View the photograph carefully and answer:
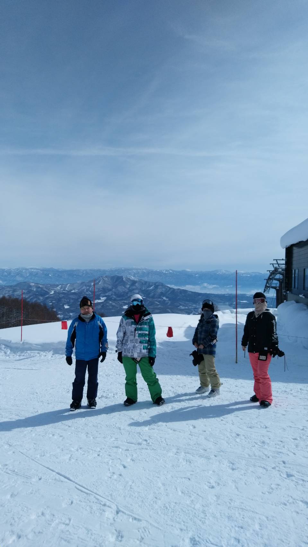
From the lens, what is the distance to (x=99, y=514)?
2.56m

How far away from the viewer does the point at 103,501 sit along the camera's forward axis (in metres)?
2.72

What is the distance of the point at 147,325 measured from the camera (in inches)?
205

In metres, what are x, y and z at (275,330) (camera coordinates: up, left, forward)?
(-1.01, -2.14, 5.24)

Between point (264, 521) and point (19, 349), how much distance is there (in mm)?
11454

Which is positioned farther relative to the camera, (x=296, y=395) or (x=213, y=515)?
(x=296, y=395)

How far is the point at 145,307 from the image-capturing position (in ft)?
17.4

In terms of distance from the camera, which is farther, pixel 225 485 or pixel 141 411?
pixel 141 411

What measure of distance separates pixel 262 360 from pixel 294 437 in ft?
4.22

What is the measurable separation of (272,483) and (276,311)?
59.4 feet

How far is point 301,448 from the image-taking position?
3.64 metres

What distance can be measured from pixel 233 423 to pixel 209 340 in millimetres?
1554

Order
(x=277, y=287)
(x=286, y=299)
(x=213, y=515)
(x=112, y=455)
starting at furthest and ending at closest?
(x=277, y=287) → (x=286, y=299) → (x=112, y=455) → (x=213, y=515)

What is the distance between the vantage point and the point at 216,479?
3027 mm

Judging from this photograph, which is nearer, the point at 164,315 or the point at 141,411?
the point at 141,411

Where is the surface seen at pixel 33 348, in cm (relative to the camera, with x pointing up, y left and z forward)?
(-298, 479, 1183)

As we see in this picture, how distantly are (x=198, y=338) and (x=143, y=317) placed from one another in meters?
1.27

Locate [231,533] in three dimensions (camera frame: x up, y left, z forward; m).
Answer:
(-2.05, -0.61, 2.34)

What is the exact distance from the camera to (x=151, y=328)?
5219 millimetres

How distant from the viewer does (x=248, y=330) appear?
213 inches

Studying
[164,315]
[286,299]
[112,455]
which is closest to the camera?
[112,455]

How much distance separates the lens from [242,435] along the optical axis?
13.1ft

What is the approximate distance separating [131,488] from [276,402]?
3.45 m
